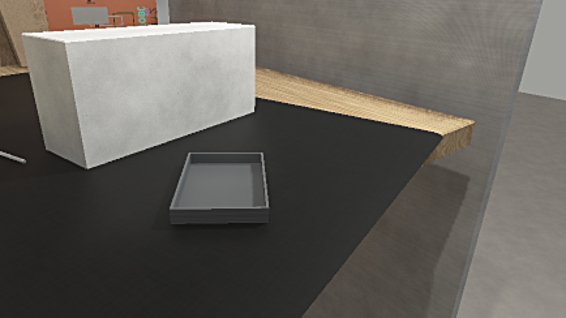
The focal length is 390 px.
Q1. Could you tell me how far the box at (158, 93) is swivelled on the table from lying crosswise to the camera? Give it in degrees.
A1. 55

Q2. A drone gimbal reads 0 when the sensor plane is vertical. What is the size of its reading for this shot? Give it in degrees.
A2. 23

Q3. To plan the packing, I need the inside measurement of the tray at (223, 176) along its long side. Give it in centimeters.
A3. 8

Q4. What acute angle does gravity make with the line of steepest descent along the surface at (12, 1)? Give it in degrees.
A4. 15

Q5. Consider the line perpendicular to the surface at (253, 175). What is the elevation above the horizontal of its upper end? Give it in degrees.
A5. 90

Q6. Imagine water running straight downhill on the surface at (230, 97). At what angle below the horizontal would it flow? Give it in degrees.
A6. 90

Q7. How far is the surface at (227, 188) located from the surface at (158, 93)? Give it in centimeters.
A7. 11

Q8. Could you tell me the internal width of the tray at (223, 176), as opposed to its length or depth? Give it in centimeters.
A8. 5

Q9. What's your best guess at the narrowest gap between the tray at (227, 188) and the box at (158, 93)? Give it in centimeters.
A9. 5

